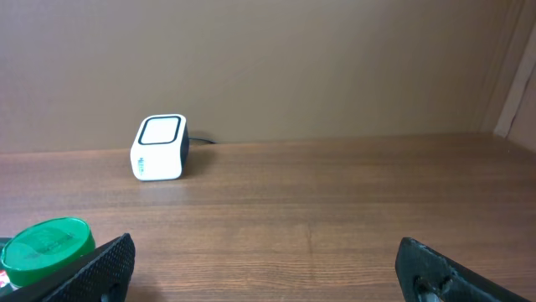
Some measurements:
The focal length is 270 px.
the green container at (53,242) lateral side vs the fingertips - left
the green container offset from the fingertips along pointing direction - 4.6 inches
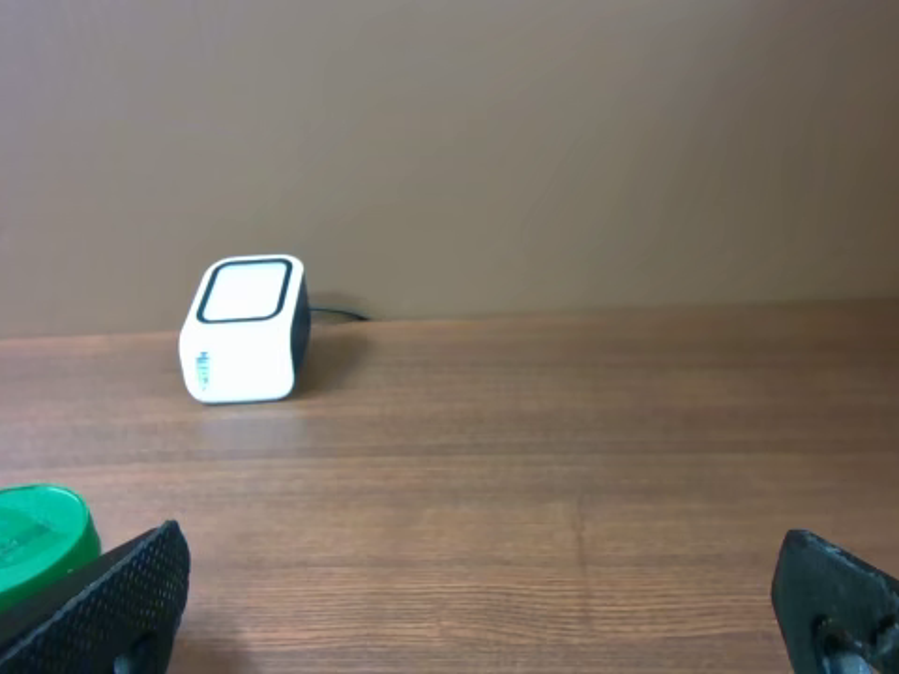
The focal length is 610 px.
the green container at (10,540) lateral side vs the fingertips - left
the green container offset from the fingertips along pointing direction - 4.6 inches
